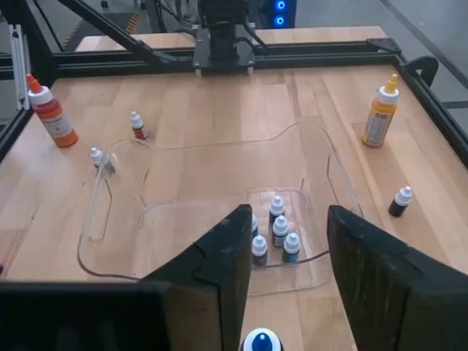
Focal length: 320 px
What's the sideways correction so the jaws line up with the small bottle seen at <385, 101>?
=> Right: 0.170 meters.
How far ahead of your fingertips is the small bottle seen at <385, 101>, counting only the way the gripper faces?
=> 0.366 meters.
